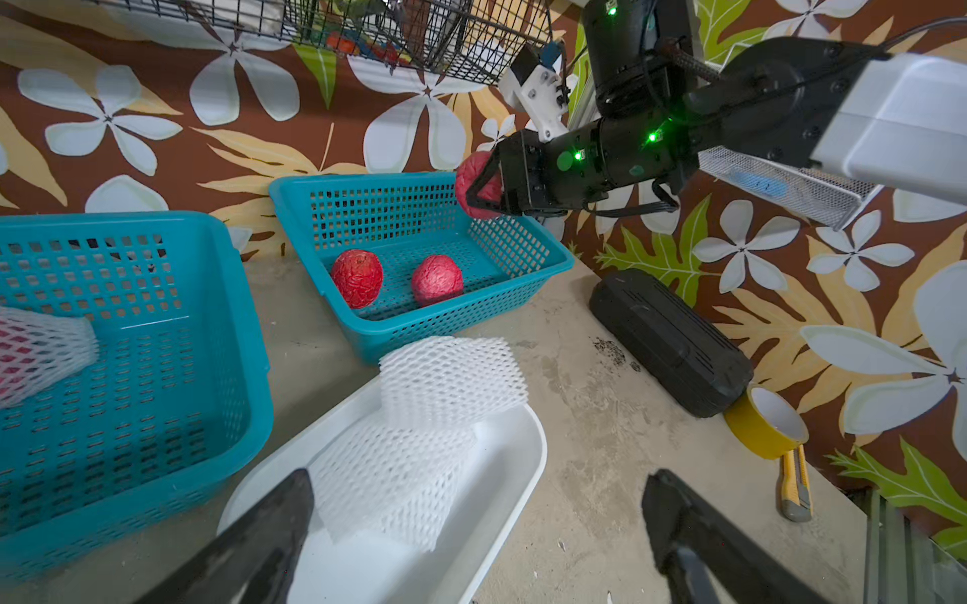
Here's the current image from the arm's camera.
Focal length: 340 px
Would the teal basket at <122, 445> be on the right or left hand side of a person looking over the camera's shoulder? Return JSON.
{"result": "left"}
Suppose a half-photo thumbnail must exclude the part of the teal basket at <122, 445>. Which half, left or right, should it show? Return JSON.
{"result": "right"}
